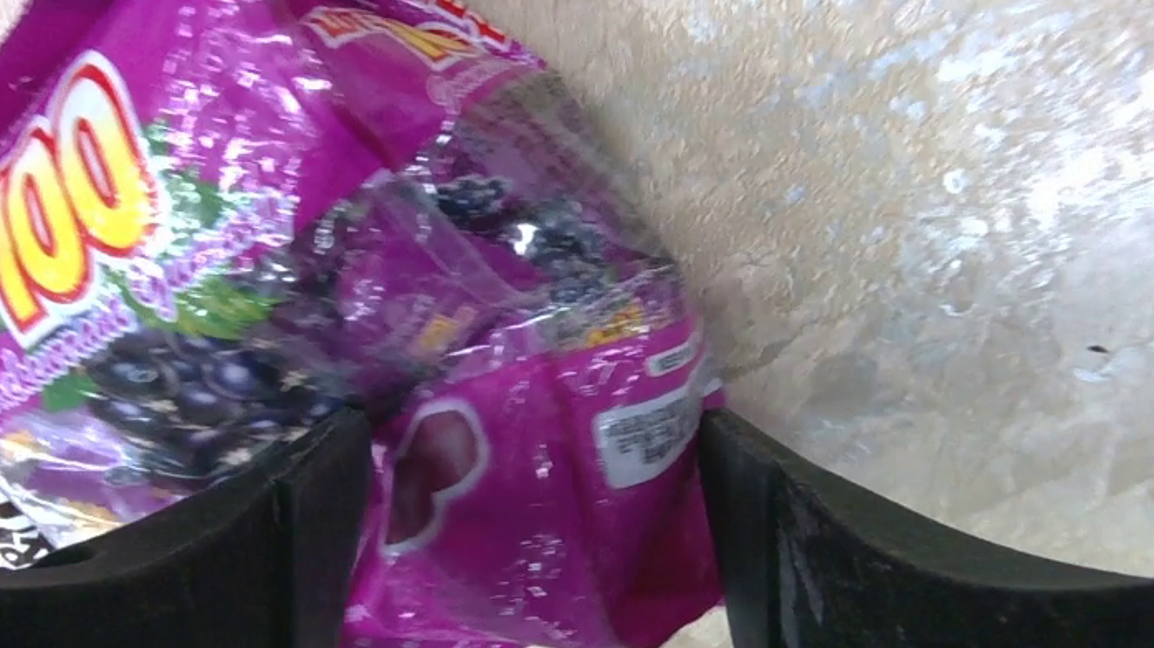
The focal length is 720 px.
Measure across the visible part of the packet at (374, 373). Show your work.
Physical size ≈ 14.6 cm
Edge pixels: (7, 39), (665, 637)
Size in pixels = √((665 − 7)² + (637 − 39)²) = 889 px
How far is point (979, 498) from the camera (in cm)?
15.1
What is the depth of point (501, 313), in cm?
11.3
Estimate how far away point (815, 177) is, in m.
0.133
